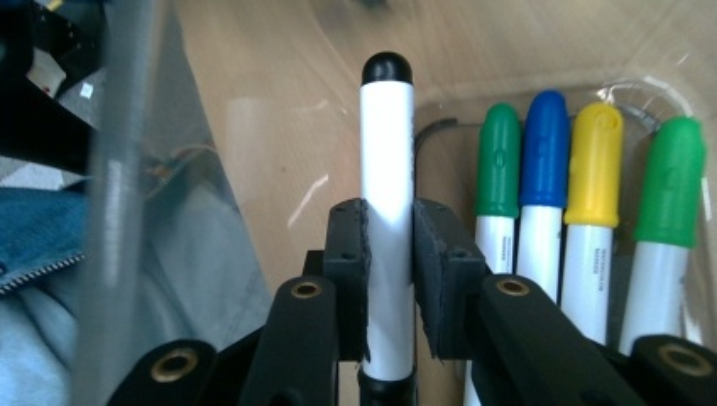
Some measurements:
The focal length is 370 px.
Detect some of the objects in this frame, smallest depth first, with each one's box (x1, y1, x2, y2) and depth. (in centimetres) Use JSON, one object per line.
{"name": "green marker", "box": [621, 117, 705, 354], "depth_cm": 12.7}
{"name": "yellow marker", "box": [560, 103, 622, 343], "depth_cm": 13.2}
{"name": "blue marker", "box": [516, 91, 570, 301], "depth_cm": 14.2}
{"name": "green marker", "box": [463, 103, 521, 404], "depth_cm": 14.6}
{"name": "clear plastic container", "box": [74, 0, 717, 404], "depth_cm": 20.3}

